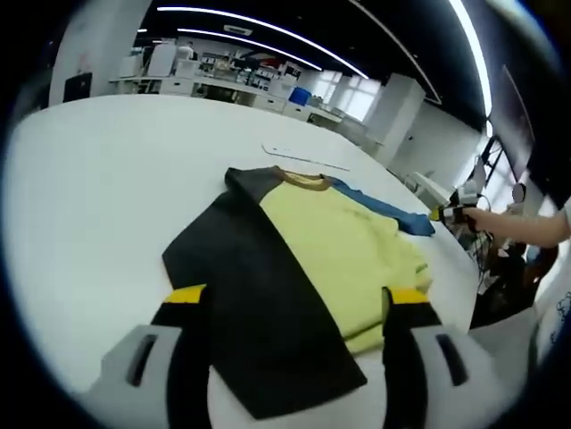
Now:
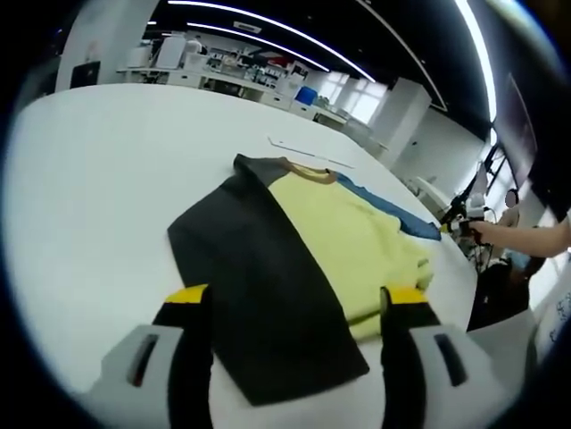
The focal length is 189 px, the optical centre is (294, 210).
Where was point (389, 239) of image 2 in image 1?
[386, 243]
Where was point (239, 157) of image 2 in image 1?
[230, 171]
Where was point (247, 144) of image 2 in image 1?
[241, 153]
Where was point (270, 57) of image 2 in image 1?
[262, 59]
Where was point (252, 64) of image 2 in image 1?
[245, 67]
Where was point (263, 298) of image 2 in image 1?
[258, 318]
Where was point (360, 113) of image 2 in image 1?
[355, 110]
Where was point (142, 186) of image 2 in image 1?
[135, 207]
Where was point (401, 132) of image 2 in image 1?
[397, 128]
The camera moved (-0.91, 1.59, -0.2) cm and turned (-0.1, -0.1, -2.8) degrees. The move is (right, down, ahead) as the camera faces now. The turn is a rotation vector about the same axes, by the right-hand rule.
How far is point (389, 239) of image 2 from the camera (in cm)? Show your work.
Match in image 1: (386, 243)
Lens distortion: too large to triangulate
Depth by eye: about 30.0 cm
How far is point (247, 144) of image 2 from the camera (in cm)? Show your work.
Match in image 1: (241, 153)
Lens distortion: small
Without the rotation = (241, 153) rotated by (0.1, 0.1, 2.8) degrees = (244, 150)
Shift in y = 150 - 144 = 6 px, too small to triangulate
Depth by eye: about 38.2 cm
